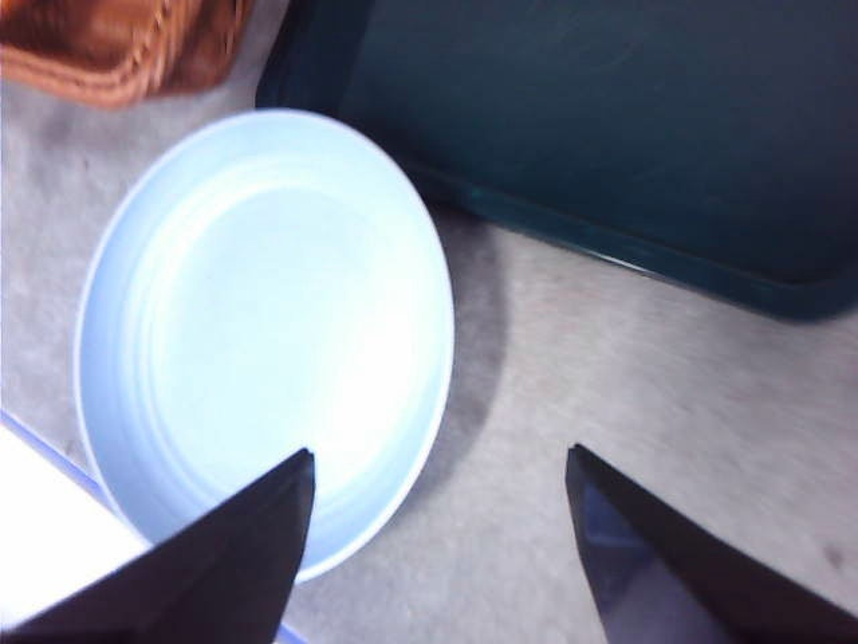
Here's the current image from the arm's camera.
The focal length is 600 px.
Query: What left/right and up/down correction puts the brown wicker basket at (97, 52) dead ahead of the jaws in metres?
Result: 0.191 to the left and 0.089 up
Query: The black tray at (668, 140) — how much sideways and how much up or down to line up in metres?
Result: 0.081 to the right and 0.054 up
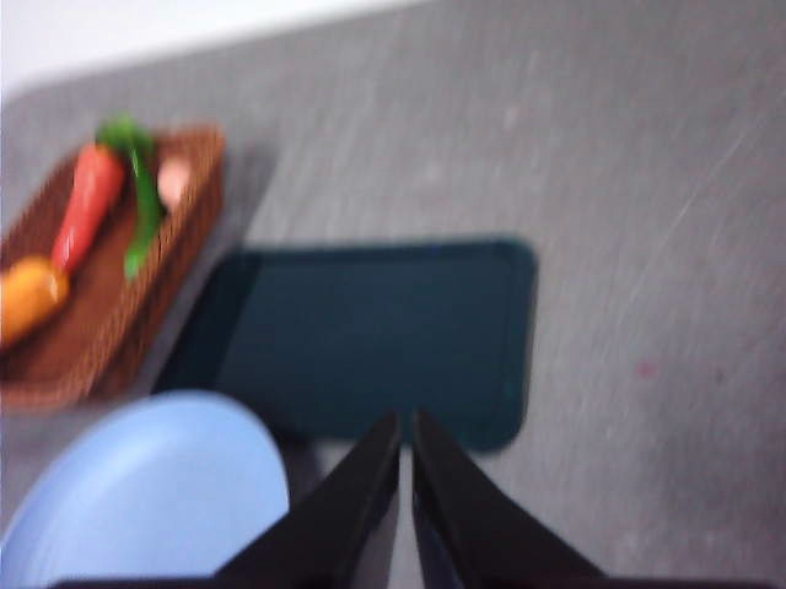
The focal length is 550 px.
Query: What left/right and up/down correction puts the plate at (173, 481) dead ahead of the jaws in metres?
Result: 0.148 to the left and 0.172 down
